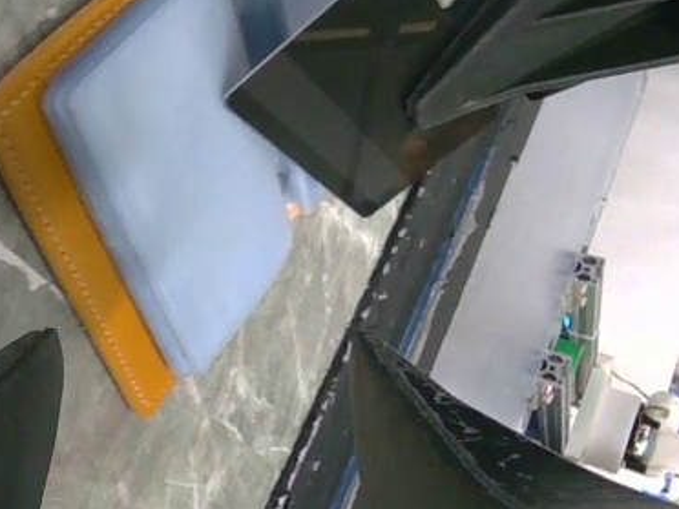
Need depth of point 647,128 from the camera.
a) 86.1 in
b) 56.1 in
b) 56.1 in

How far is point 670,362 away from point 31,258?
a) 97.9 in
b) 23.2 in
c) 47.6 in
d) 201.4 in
a) 97.9 in

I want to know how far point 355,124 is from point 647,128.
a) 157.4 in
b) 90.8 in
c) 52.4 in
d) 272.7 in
c) 52.4 in

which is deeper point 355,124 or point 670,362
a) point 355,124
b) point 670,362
b) point 670,362

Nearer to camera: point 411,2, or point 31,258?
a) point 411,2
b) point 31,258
b) point 31,258

